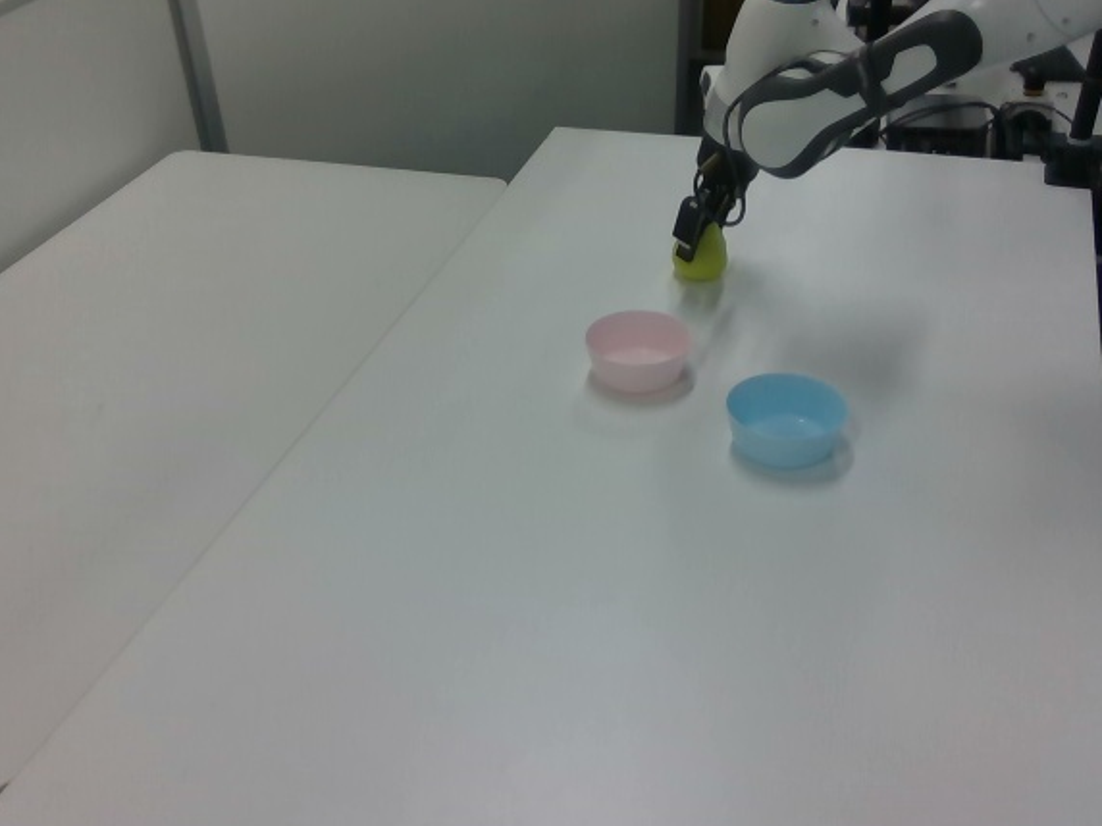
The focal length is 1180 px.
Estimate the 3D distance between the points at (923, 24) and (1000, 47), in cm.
6.8
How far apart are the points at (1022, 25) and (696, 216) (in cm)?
43.0
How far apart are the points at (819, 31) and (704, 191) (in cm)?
23.8
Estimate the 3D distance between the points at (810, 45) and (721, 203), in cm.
23.1
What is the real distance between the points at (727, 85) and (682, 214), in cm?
16.1
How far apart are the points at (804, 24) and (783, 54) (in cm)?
3.7
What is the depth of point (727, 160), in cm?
133.0
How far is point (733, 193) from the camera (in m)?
1.414
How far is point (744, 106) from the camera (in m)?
1.179
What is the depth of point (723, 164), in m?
1.337
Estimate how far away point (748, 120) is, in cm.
116.8
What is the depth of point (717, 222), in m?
1.483
